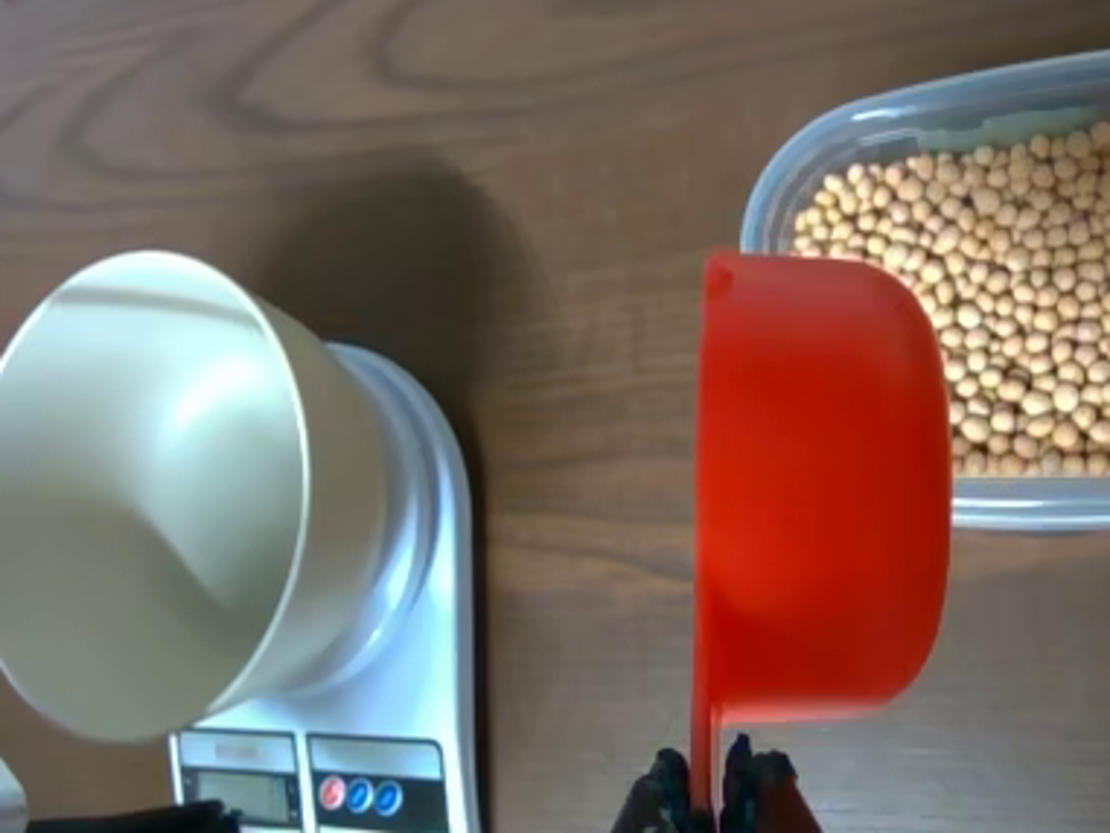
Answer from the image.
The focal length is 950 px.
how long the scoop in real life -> Roughly 5.3cm at its longest.
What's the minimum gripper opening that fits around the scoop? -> Around 2.8cm across.
